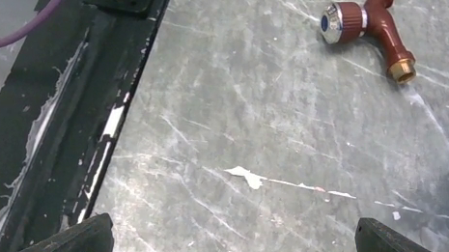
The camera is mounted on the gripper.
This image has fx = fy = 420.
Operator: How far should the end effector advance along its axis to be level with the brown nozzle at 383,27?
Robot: 11.1 inches.
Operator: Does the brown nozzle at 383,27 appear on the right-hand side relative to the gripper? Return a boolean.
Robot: True
